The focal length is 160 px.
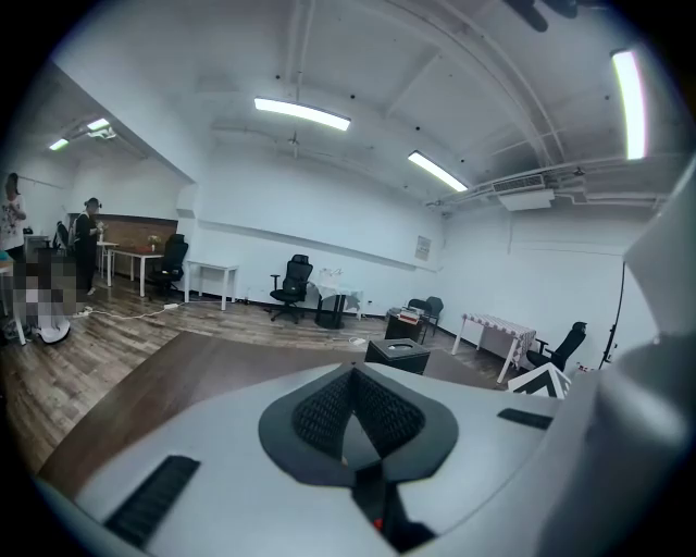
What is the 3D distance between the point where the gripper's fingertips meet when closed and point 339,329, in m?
3.01

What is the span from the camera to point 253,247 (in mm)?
3008

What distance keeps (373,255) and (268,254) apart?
2331 mm

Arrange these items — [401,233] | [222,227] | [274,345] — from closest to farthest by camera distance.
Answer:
[274,345]
[222,227]
[401,233]

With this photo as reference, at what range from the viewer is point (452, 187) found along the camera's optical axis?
317.4cm

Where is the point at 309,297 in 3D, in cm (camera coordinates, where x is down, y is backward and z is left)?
(38.7, -346.8, 89.7)

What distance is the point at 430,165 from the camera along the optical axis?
2.12 meters

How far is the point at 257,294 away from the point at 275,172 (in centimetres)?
255.9

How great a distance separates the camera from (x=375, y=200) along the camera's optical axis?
3.59 metres

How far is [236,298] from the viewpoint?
302.3cm

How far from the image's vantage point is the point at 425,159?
2019 mm

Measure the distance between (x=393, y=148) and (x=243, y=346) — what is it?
3.65m

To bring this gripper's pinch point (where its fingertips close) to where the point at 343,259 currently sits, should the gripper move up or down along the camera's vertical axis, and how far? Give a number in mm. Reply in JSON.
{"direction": "up", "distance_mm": 504}

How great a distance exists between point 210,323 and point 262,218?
7.050 feet

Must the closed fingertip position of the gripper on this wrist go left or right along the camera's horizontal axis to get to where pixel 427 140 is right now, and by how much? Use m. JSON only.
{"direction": "right", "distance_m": 1.335}

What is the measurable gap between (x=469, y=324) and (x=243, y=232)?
5308 mm

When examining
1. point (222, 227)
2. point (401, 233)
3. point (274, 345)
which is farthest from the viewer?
point (401, 233)

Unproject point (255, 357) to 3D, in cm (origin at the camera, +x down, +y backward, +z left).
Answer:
(28.0, -51.0, 34.5)

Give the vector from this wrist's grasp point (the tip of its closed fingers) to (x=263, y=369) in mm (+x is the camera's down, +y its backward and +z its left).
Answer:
(241, -354, 294)

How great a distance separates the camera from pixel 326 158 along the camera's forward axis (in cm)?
295.9

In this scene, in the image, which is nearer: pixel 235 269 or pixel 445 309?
pixel 235 269

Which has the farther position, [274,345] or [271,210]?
[271,210]

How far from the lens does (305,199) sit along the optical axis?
312.9 centimetres

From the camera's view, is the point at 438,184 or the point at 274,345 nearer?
the point at 274,345

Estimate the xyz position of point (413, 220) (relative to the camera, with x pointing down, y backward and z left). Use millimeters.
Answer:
(-1545, -3981, -1630)

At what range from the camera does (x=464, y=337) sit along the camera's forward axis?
330.2 cm

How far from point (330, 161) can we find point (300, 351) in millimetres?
3720
